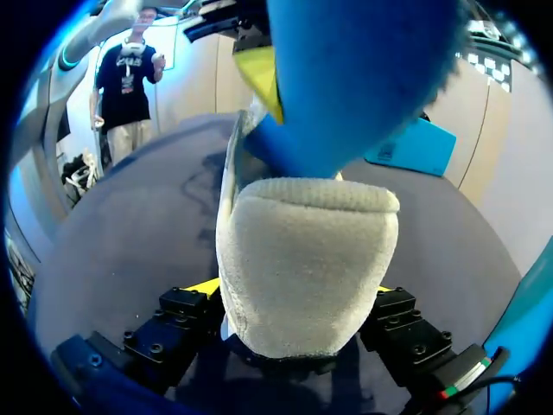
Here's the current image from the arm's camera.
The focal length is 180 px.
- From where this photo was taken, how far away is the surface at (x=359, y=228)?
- 5.4 centimeters
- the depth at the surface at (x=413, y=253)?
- 17.6 centimeters
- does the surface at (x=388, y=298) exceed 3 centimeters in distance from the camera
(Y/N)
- Y
